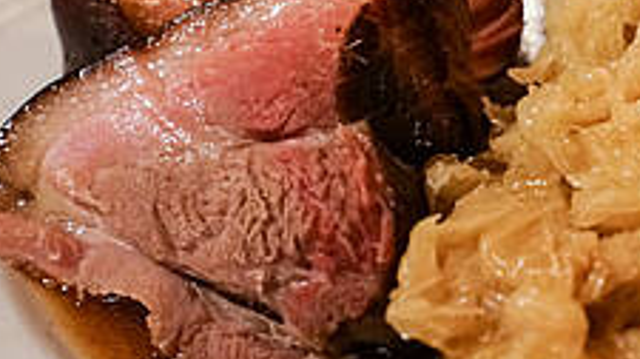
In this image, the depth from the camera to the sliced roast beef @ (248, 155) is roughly 19.0 in.
